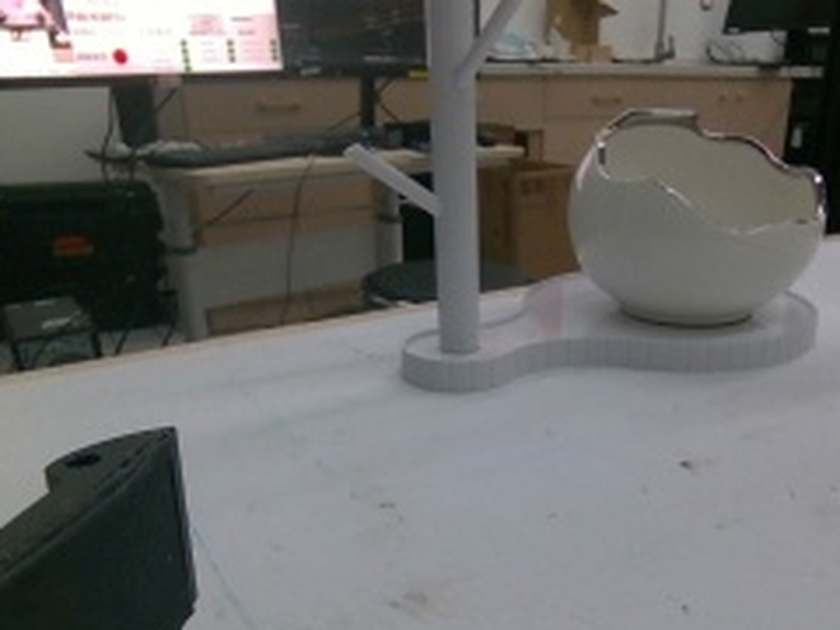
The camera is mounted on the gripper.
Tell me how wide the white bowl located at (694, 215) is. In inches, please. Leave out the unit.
4.9

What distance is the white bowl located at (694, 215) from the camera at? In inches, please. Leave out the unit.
14.2

